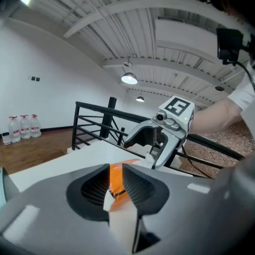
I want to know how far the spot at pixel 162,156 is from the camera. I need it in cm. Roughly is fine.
13
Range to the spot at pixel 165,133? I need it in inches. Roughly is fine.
6
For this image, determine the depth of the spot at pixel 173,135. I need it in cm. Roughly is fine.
15
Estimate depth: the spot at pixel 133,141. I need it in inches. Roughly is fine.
8
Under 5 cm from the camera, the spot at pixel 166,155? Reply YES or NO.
NO
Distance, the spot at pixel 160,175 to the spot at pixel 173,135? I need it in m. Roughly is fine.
0.11
